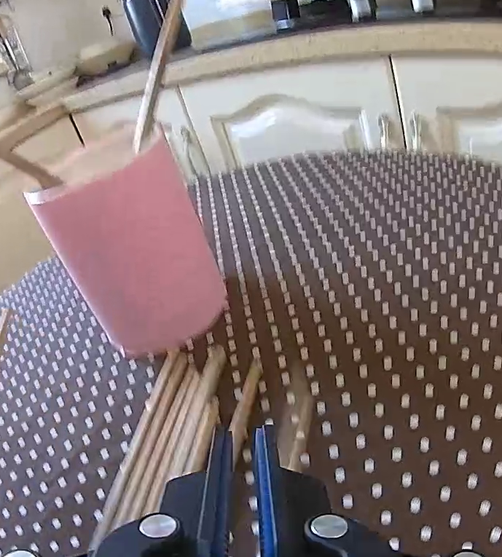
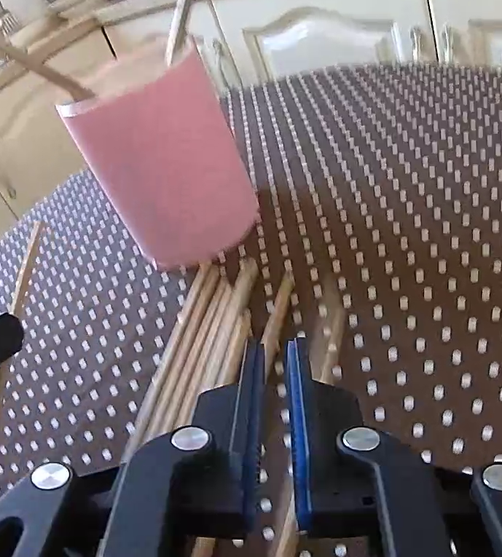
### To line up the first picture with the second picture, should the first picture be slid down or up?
up

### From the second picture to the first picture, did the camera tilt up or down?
up

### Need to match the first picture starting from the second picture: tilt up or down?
up

